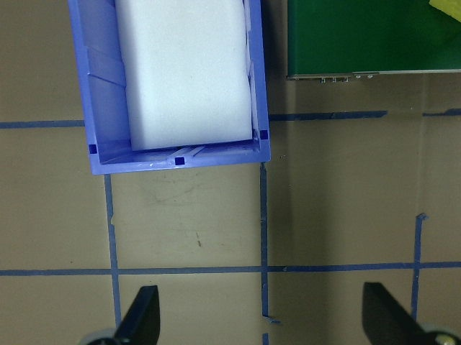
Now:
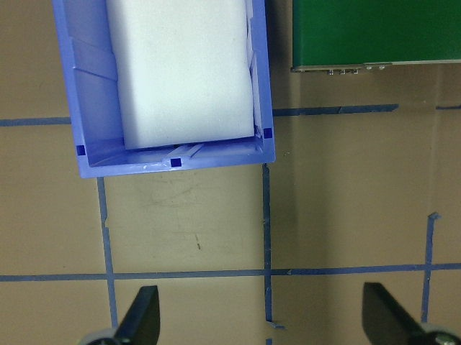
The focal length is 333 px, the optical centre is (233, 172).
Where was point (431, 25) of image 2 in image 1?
[415, 38]
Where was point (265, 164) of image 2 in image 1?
[262, 166]
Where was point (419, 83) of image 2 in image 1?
[406, 91]
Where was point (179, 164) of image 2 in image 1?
[183, 163]
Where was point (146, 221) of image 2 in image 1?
[150, 218]
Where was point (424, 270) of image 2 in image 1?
[413, 268]
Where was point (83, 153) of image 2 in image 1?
[95, 151]
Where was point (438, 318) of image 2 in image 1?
[426, 315]
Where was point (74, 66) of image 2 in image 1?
[88, 72]
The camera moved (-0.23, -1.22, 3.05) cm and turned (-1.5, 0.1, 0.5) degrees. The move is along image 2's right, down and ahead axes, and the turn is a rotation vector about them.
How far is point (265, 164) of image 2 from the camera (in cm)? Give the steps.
Same point in image 1: (262, 166)
Lens distortion: small
Corrected for the turn = (262, 166) rotated by (1.5, -0.1, -0.5) degrees = (261, 157)
Parallax in y = 157 - 164 = -7 px, too small to triangulate
Depth by eye: about 47.7 cm
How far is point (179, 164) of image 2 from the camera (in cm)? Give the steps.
Same point in image 1: (183, 163)
Lens distortion: small
Corrected for the turn = (183, 163) rotated by (1.5, -0.1, -0.5) degrees = (182, 155)
Parallax in y = 155 - 164 = -9 px, too small to triangulate
Depth by eye: about 34.1 cm
